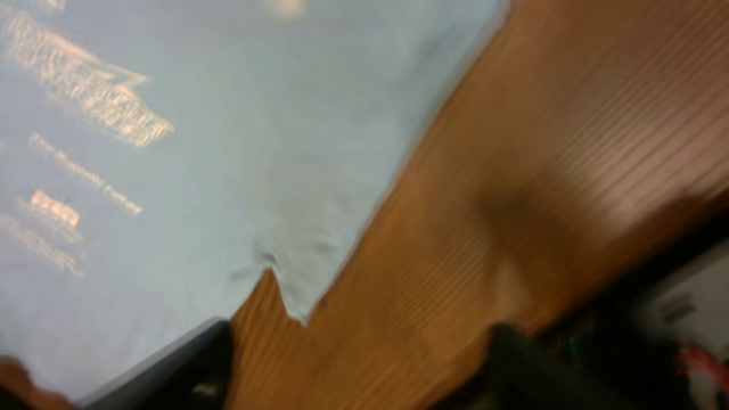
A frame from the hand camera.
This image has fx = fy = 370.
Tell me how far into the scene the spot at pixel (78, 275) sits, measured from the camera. 35.0 cm
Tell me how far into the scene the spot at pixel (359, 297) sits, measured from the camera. 27.3 cm
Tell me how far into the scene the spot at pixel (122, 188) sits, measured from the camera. 28.0 cm
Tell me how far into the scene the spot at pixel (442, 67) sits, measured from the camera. 18.5 cm
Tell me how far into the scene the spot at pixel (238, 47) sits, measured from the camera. 20.6 cm
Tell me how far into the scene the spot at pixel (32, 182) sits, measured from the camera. 30.4 cm
